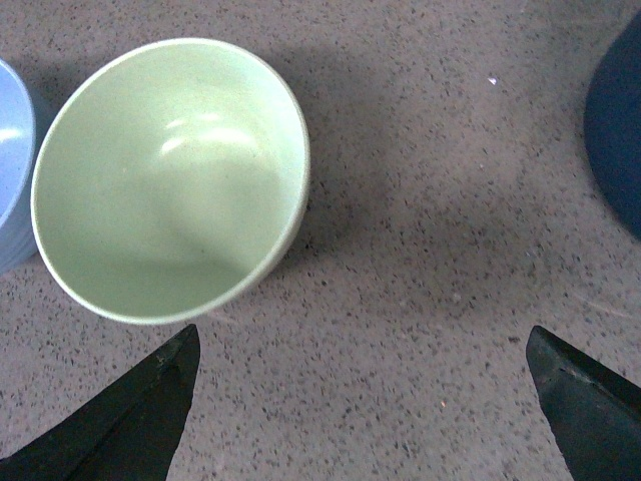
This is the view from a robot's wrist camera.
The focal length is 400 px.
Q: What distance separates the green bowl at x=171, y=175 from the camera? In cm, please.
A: About 23.7 centimeters from the camera.
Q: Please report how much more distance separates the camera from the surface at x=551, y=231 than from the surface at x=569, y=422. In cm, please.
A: My estimate is 11.4 centimeters.
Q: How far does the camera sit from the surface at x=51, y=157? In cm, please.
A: Estimated at 19.3 centimeters.
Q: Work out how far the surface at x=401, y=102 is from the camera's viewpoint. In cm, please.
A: 22.7 centimeters, roughly.
